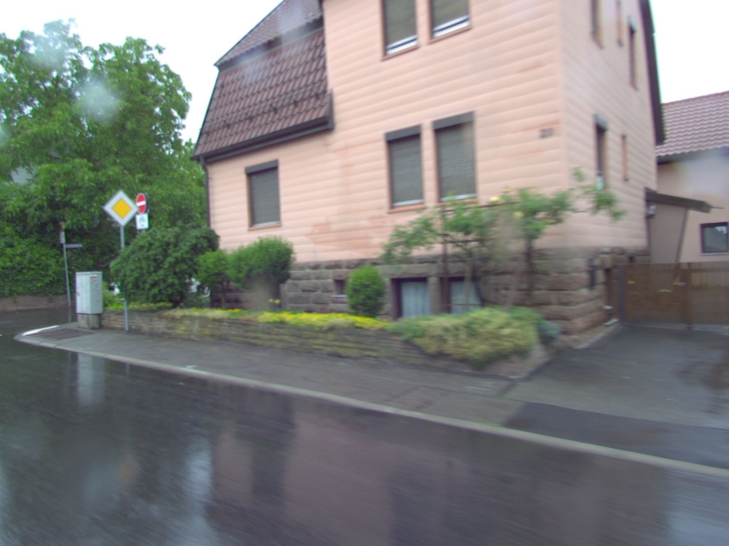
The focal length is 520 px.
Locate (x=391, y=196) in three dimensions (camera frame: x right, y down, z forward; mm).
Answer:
(502, -1386, 9875)

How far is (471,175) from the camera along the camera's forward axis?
8.95 meters

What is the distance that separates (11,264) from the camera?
18.0 m

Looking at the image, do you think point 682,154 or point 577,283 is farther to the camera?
point 682,154

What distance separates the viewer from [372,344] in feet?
25.0

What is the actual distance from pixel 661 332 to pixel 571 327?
311 cm

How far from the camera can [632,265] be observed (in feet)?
33.2

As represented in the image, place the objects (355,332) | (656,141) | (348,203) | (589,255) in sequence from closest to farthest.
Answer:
(355,332) < (589,255) < (348,203) < (656,141)

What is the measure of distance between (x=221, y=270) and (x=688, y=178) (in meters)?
14.9

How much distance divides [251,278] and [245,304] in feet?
7.76

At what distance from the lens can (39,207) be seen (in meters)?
18.5

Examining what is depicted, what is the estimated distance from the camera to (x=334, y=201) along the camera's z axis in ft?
34.7

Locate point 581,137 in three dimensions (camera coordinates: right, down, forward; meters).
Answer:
(3.38, -2.08, 8.57)

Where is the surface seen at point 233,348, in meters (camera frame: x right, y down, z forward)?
(-2.35, 1.31, 9.22)

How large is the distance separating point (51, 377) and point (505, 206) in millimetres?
18276

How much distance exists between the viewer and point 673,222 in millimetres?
12951

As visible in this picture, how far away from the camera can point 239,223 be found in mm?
12321

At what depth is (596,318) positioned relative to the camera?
8.68 metres

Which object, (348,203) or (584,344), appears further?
(348,203)

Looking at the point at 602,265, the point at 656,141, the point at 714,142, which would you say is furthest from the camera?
the point at 714,142

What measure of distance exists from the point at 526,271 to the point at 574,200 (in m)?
1.15

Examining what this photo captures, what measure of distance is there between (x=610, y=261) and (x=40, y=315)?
19.0 meters
